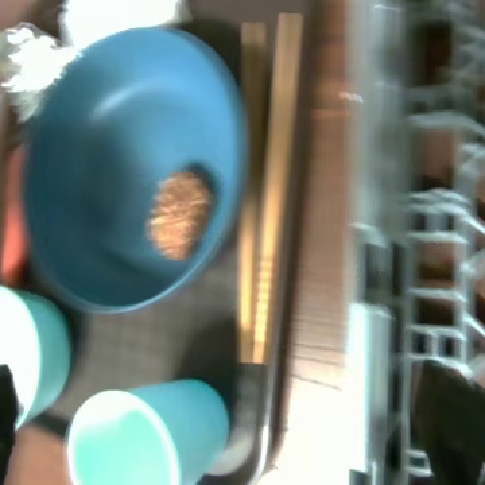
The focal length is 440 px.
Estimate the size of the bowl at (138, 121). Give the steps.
Real size ≈ 19.8 cm
Edge pixels: (134, 30), (134, 307)
Apparent size = 307 - 30 = 277 px
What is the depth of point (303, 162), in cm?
29.7
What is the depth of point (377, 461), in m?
0.183
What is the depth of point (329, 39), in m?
0.296
